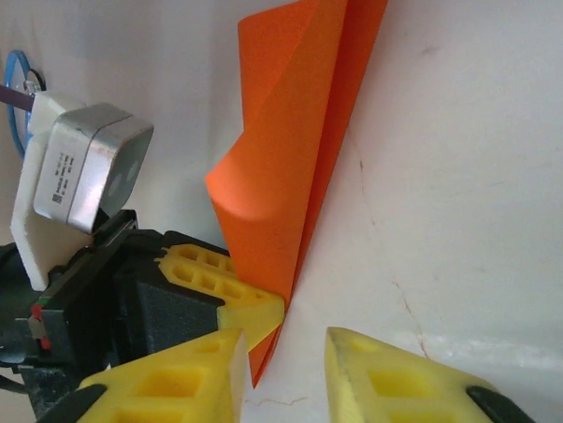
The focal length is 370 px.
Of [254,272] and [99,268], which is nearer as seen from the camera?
[99,268]

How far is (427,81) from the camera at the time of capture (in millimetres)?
123

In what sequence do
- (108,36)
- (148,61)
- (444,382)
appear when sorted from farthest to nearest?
(108,36)
(148,61)
(444,382)

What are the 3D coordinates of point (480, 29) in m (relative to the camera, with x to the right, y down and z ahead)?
(0.059, -0.054, 0.109)

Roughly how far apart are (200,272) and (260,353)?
5.6 centimetres

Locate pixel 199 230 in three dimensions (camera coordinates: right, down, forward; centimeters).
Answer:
(-5.4, 1.3, 24.0)

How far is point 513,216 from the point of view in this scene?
0.110m

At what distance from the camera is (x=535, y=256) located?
0.107 metres

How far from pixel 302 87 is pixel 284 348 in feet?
0.438

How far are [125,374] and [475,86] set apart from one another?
121 millimetres

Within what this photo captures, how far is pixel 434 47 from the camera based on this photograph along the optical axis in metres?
0.119

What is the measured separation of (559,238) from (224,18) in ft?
0.582

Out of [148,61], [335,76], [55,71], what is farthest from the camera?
[55,71]

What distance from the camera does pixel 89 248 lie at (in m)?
0.171

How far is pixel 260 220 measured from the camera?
160 millimetres

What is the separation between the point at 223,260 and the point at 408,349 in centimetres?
9.7

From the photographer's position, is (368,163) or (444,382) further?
(368,163)

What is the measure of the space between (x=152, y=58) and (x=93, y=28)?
0.385ft

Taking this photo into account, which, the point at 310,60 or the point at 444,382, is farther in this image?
the point at 310,60

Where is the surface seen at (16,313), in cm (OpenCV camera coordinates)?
(-11.2, 4.3, 15.3)

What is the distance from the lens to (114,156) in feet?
0.420

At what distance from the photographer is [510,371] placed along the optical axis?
116 mm

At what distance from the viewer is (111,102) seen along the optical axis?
0.315 metres
